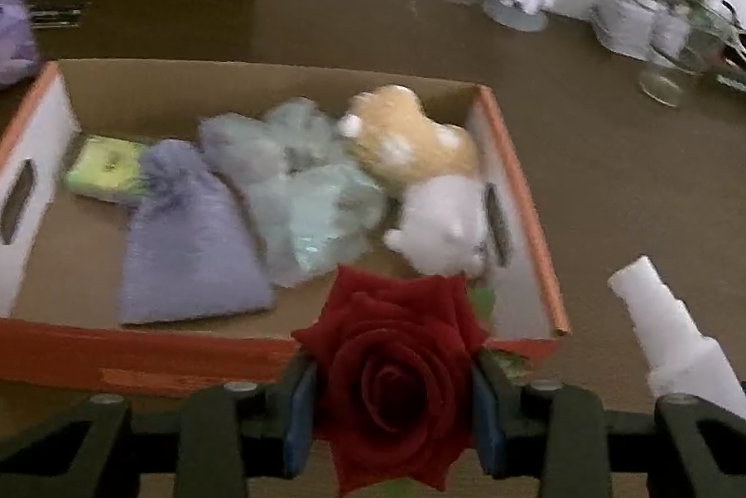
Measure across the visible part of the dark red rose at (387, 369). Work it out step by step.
Real span: about 5.0 cm
Endpoints: (378, 482), (395, 279)
Apparent span = sqrt((395 - 378)^2 + (482 - 279)^2) = 204 px
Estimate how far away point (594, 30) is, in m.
0.745
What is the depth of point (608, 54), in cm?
70.4
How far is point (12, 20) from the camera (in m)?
0.441
